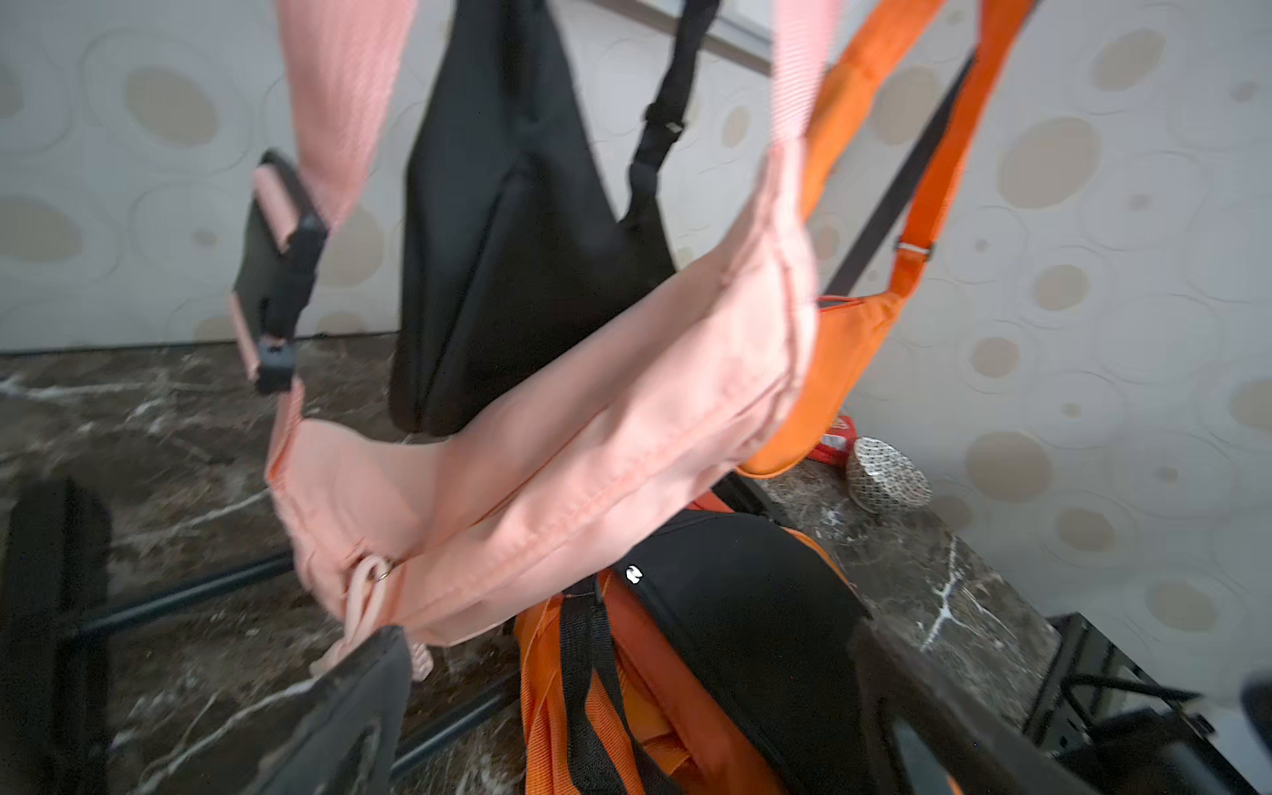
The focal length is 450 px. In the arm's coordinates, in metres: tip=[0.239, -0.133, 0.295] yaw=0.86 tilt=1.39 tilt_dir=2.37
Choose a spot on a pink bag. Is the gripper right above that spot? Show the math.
Pink bag: pixel (713, 366)
Going straight down, the gripper lands: below the image
Offset right in the image ≈ 0.022 m
Offset up in the image ≈ 0.079 m
Image right, in the arm's axes = (cos(yaw), sin(yaw)) = (cos(0.86), sin(0.86)) = (0.652, 0.758)
Image up, in the arm's axes = (-sin(yaw), cos(yaw)) = (-0.758, 0.652)
Move = offset right * image right + offset up * image up = 0.022 * (0.652, 0.758) + 0.079 * (-0.758, 0.652) = (-0.046, 0.068) m
Target = tip + move = (0.239, -0.133) + (-0.046, 0.068) = (0.193, -0.065) m
Distance to move = sqrt((-0.046)^2 + 0.068^2) = 0.082 m
Lined up (within 0.02 m)? 0.082 >= 0.02, so no
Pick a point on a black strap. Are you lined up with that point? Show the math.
Black strap: pixel (585, 619)
Going straight down, the gripper lands: below the image
Offset right in the image ≈ 0.037 m
Offset up in the image ≈ 0.119 m
Image right, in the arm's axes = (cos(yaw), sin(yaw)) = (cos(0.86), sin(0.86)) = (0.652, 0.758)
Image up, in the arm's axes = (-sin(yaw), cos(yaw)) = (-0.758, 0.652)
Move = offset right * image right + offset up * image up = 0.037 * (0.652, 0.758) + 0.119 * (-0.758, 0.652) = (-0.066, 0.106) m
Target = tip + move = (0.239, -0.133) + (-0.066, 0.106) = (0.173, -0.027) m
Distance to move = sqrt((-0.066)^2 + 0.106^2) = 0.125 m
Lined up (within 0.02 m)? 0.125 >= 0.02, so no
